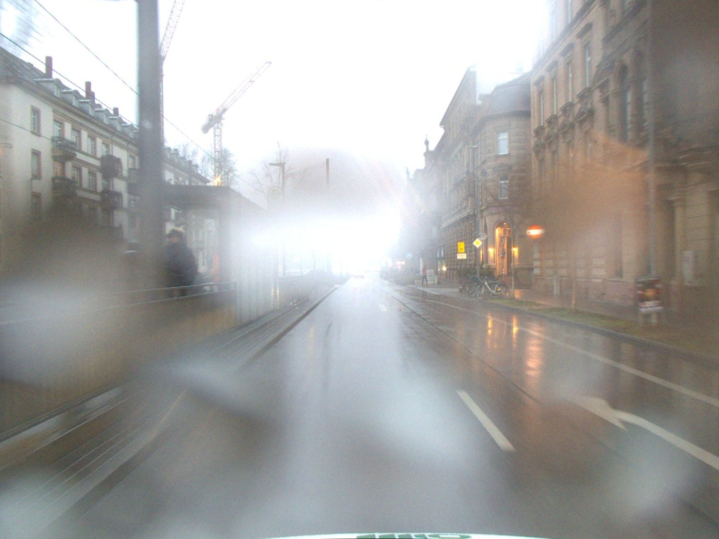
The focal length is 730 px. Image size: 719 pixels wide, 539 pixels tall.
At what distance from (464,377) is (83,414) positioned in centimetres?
4067

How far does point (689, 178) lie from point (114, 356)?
801 inches

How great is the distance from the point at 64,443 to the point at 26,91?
2994mm

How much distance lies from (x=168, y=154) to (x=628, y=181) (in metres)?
19.0

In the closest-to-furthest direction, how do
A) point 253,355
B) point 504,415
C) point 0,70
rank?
point 0,70
point 504,415
point 253,355

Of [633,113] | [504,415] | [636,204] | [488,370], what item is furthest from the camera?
[488,370]

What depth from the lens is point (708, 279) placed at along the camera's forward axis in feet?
69.2

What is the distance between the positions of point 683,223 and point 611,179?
3.79m

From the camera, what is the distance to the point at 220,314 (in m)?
11.8

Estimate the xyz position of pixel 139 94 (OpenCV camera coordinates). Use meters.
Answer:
(-2.89, -2.19, 9.58)

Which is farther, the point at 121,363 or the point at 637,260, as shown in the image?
the point at 637,260

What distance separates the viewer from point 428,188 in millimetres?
45669

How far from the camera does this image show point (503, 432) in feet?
22.8

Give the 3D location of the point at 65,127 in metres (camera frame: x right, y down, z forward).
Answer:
(-24.88, -11.49, 62.07)

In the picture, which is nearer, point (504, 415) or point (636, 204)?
point (504, 415)

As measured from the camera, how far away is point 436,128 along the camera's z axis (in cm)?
4363

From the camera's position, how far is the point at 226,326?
40.5ft

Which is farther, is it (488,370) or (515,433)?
(488,370)

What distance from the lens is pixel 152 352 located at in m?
8.02

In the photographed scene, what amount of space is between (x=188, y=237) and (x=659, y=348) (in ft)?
33.0

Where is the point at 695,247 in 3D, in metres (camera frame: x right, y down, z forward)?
(10.33, -0.66, 22.04)

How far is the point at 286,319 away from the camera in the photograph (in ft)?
64.8

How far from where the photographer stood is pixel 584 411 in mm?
8053
